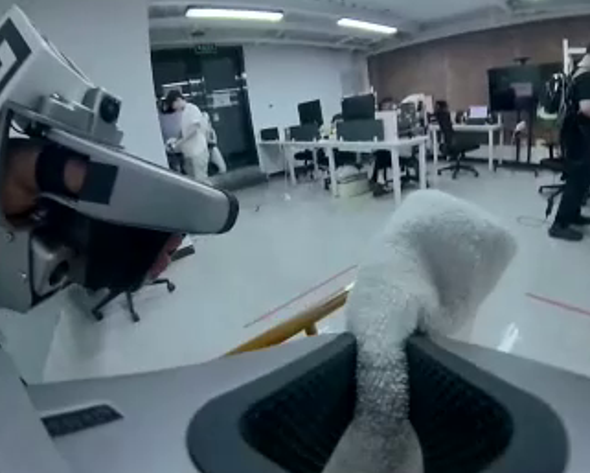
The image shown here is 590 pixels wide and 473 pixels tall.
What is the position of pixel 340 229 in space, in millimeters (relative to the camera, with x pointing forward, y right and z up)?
(2743, 447, 69)

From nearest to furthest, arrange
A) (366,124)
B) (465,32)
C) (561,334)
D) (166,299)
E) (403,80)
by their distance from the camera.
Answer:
(561,334) → (166,299) → (366,124) → (465,32) → (403,80)

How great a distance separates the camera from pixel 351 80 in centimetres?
534.9

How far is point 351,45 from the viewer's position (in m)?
4.844

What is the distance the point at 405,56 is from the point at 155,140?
497.4cm

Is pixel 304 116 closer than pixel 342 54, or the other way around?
pixel 304 116

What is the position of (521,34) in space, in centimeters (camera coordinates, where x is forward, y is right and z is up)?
(256.1, 323.8, 311.1)

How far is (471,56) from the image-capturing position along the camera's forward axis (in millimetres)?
3426

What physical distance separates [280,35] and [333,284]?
4484 mm

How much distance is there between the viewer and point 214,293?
7.035ft

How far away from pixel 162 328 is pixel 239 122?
4228 millimetres

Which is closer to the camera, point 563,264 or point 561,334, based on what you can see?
point 561,334

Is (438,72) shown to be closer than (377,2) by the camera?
No

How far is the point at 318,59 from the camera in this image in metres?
5.029

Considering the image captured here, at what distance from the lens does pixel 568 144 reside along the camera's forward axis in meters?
1.270

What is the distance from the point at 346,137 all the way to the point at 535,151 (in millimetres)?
3078

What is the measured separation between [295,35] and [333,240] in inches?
160.03

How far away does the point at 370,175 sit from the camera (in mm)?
3647

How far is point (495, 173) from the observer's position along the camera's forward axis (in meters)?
3.297

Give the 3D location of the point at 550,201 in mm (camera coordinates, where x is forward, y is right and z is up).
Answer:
(1981, 2523, 290)

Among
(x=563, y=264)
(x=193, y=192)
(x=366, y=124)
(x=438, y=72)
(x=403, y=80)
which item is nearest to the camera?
(x=193, y=192)

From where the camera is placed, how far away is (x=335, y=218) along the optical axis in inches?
119.17

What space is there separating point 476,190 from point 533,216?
39.12 inches
